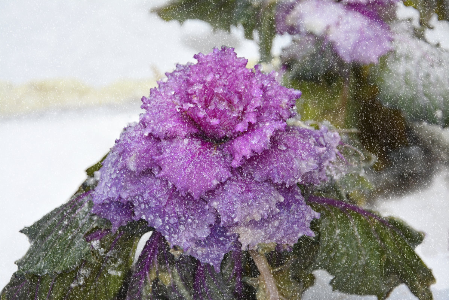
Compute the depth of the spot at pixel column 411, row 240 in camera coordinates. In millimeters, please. 559
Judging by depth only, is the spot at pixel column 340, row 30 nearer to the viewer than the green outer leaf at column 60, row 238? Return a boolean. False
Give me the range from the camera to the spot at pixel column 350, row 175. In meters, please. 0.555
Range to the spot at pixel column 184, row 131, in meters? 0.431
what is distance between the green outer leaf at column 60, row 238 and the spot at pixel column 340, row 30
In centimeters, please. 31.7
